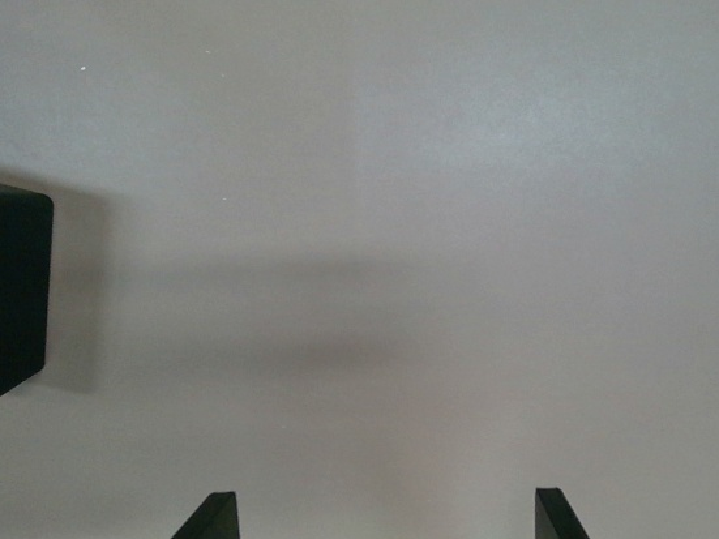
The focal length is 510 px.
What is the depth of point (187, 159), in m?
0.57
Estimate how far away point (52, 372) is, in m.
0.64
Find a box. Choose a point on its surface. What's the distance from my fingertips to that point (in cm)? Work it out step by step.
Where the fingertips would meet: at (387, 499), depth ≈ 16.4 cm
Box: at (21, 286), depth ≈ 54.2 cm
Ahead = object depth - fingertip depth = 54.2 - 16.4 = 37.8 cm
Right of the fingertips ≈ -42.2 cm
Down from the fingertips ≈ -9.1 cm
Total distance = √(ahead² + right² + down²) = √(37.8² + (-42.2)² + (-9.1)²) = 57.4 cm
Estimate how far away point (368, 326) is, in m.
0.62
